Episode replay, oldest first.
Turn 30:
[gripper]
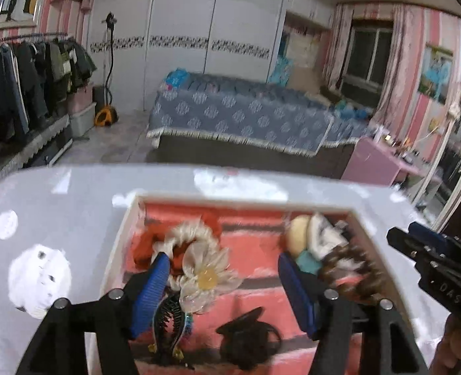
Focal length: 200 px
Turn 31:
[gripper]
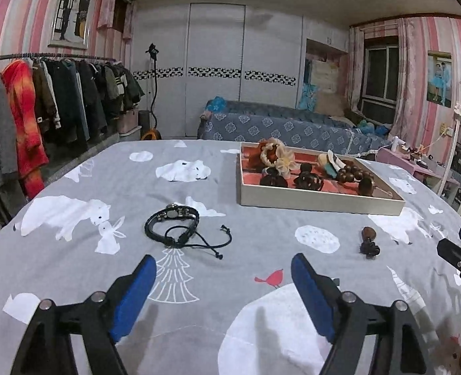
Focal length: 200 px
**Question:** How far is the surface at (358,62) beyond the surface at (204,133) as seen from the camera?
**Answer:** 92.6 centimetres.

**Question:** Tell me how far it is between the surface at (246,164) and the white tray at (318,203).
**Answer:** 20.1 centimetres.

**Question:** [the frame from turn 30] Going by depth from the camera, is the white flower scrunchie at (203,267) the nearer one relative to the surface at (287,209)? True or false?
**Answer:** True.

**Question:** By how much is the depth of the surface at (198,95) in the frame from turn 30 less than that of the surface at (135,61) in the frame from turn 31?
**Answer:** 163.0 centimetres.

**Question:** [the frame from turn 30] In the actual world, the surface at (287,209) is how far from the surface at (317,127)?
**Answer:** 135.9 centimetres.

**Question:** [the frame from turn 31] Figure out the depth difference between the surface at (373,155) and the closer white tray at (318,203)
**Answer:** 134.5 centimetres.

